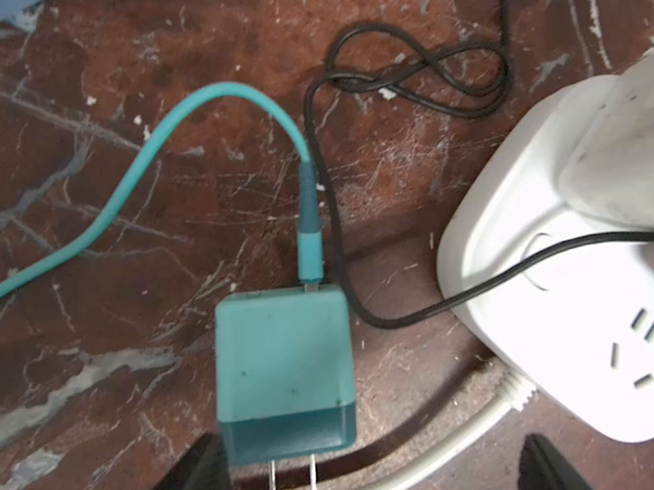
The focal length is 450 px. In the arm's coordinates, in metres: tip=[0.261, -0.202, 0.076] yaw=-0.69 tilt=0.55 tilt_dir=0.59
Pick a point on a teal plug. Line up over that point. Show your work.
Teal plug: at (284, 368)
Where the gripper would land: (345, 395)
Error right in the picture ≈ -0.018 m
Error up in the picture ≈ 0.009 m
Picture right, in the arm's axes = (cos(yaw), sin(yaw)) = (cos(-0.69), sin(-0.69)) = (0.771, -0.637)
Picture up, in the arm's axes = (-sin(yaw), cos(yaw)) = (0.637, 0.771)
Move = error right × picture right + error up × picture up = -0.018 × (0.771, -0.637) + 0.009 × (0.637, 0.771) = (-0.008, 0.018) m
Target = tip + move = (0.261, -0.202) + (-0.008, 0.018) = (0.253, -0.184) m
Length of the move = √((-0.008)² + 0.018²) = 0.01970 m
Lined up to begin with (within 0.02 m)? 0.01970 < 0.02, so yes
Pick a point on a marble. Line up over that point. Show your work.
Marble: at (14, 223)
Where the gripper would land: (345, 395)
Error right in the picture ≈ -0.105 m
Error up in the picture ≈ 0.050 m
Picture right, in the arm's axes = (cos(yaw), sin(yaw)) = (cos(-0.69), sin(-0.69)) = (0.771, -0.637)
Picture up, in the arm's axes = (-sin(yaw), cos(yaw)) = (0.637, 0.771)
Move = error right × picture right + error up × picture up = -0.105 × (0.771, -0.637) + 0.050 × (0.637, 0.771) = (-0.049, 0.105) m
Target = tip + move = (0.261, -0.202) + (-0.049, 0.105) = (0.212, -0.097) m
Length of the move = √((-0.049)² + 0.105²) = 0.116 m
Lined up to begin with (within 0.02 m)? 0.116 ≥ 0.02, so no
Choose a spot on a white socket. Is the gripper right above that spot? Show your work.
White socket: at (602, 355)
Where the gripper would land: (345, 395)
Error right in the picture ≈ 0.085 m
Error up in the picture ≈ 0.008 m
Picture right, in the arm's axes = (cos(yaw), sin(yaw)) = (cos(-0.69), sin(-0.69)) = (0.771, -0.637)
Picture up, in the arm's axes = (-sin(yaw), cos(yaw)) = (0.637, 0.771)
Move = error right × picture right + error up × picture up = 0.085 × (0.771, -0.637) + 0.008 × (0.637, 0.771) = (0.071, -0.048) m
Target = tip + move = (0.261, -0.202) + (0.071, -0.048) = (0.332, -0.250) m
Length of the move = √(0.071² + (-0.048)²) = 0.086 m
Lined up (within 0.02 m)? 0.086 ≥ 0.02, so no
